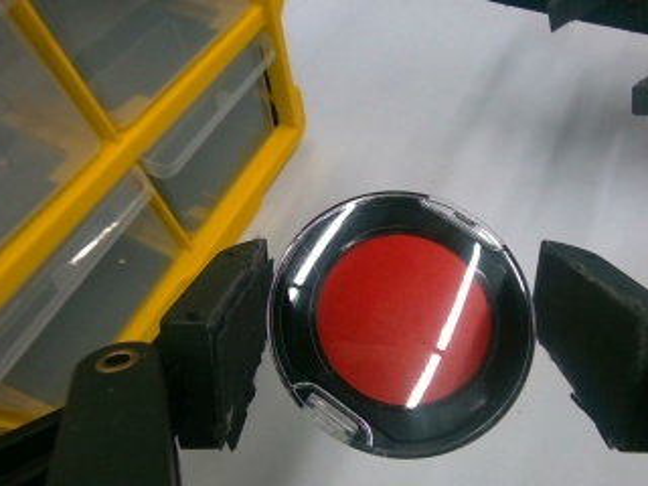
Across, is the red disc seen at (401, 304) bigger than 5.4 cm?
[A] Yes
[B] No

B

